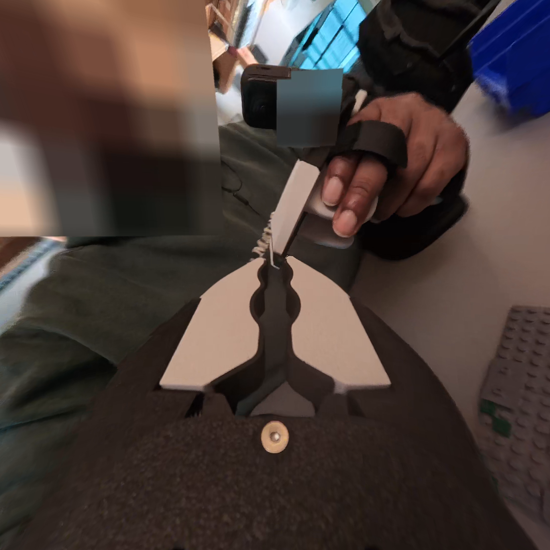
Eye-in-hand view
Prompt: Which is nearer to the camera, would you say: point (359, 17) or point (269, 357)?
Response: Should be point (269, 357).

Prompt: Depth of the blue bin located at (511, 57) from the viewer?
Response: The blue bin located at (511, 57) sits about 266 mm away.

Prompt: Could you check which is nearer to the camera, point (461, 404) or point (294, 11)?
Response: Point (461, 404) is nearer.

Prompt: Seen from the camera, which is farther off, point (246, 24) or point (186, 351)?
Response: That's point (246, 24).

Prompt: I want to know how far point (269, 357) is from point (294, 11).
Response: Estimated: 6470 mm.

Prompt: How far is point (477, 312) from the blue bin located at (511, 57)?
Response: Roughly 308 mm.

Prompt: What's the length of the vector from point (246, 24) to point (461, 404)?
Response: Looks like 5518 mm.

